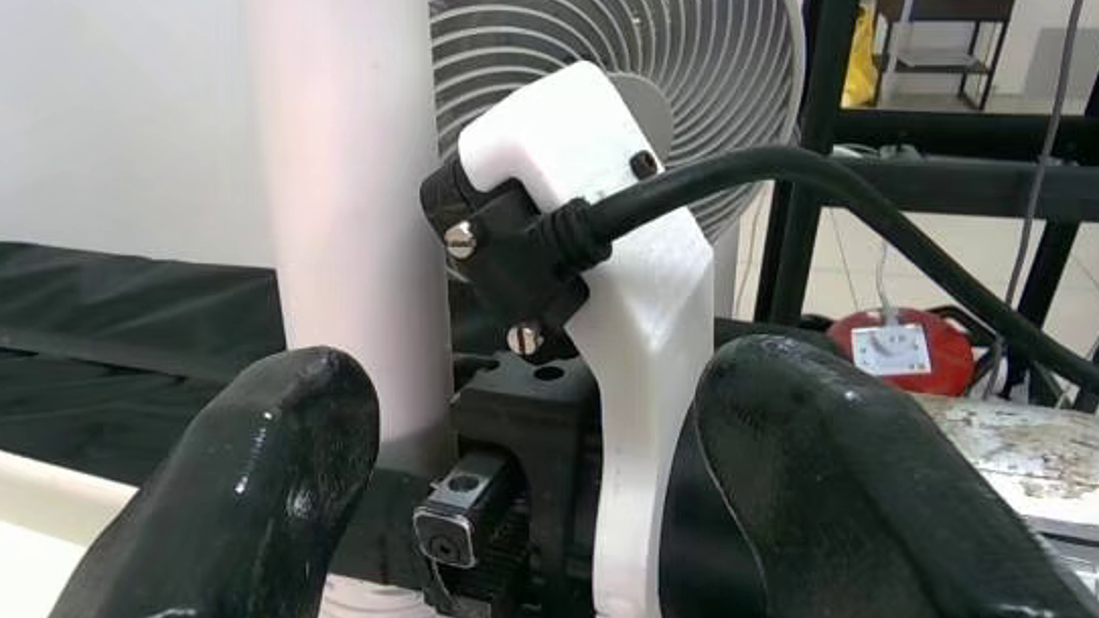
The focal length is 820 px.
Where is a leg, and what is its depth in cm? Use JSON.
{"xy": [339, 104], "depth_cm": 15.8}
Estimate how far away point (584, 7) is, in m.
0.421
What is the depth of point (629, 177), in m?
0.151
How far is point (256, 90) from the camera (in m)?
0.163
